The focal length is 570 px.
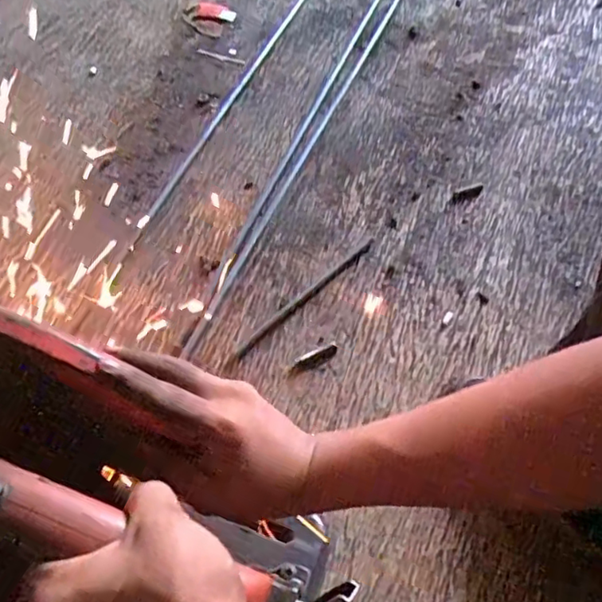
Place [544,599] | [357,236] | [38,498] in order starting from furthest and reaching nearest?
[357,236] > [544,599] > [38,498]

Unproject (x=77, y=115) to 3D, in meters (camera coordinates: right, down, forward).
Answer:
(-0.424, -0.353, 1.079)

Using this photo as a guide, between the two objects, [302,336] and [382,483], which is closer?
[382,483]

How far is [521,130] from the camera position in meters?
0.987

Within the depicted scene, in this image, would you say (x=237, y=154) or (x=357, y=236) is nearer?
(x=357, y=236)

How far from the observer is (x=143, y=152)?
102.3cm

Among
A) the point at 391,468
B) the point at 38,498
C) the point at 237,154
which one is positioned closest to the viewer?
the point at 38,498

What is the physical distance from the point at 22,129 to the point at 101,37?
30.7cm

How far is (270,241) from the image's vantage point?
0.878m

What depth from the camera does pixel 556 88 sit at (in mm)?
1044

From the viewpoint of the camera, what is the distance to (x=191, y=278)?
2.825 feet

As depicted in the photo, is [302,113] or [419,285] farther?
[302,113]

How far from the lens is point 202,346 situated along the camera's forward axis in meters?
0.782

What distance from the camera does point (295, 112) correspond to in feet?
3.479

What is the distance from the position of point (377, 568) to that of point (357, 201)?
1.780ft

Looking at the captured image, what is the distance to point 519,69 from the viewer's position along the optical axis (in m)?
1.082

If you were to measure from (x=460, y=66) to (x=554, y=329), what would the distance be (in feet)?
1.973

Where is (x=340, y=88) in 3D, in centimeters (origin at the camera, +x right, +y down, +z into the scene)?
(7.4, -40.0, 107.2)

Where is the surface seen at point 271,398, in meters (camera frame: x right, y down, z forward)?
(-0.039, 0.129, 0.752)

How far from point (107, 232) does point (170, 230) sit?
10.2cm

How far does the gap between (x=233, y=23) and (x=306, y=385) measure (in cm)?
86.6

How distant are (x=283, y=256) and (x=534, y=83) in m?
0.605

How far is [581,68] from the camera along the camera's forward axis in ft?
3.570
